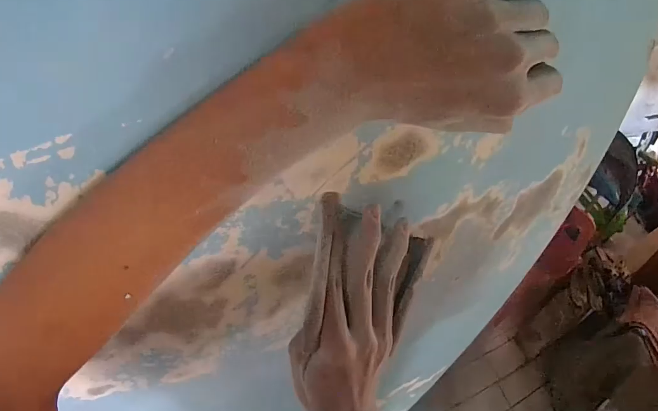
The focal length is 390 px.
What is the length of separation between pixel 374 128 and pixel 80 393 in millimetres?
345

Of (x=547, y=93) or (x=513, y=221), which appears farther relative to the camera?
(x=513, y=221)

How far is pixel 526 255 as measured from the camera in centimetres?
52.5

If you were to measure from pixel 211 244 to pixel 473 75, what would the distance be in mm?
175

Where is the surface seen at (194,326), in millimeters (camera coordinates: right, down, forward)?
(-104, 93, 282)

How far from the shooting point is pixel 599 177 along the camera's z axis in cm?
163.1

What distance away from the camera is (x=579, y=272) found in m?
1.543

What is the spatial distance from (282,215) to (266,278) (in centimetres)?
6.3

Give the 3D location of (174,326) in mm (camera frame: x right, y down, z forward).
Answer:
(-117, 90, 269)

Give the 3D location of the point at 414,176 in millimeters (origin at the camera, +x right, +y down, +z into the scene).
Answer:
(60, -21, 271)

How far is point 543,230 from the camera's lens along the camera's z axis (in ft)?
1.613

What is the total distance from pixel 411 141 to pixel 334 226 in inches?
2.90

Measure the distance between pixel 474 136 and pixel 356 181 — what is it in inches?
3.88

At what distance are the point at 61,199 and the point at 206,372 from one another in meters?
0.250

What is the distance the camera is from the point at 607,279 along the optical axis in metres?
1.545

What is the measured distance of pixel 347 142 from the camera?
22.2cm

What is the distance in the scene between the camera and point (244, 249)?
0.812 ft

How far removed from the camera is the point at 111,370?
0.272 metres

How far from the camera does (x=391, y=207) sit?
286 millimetres
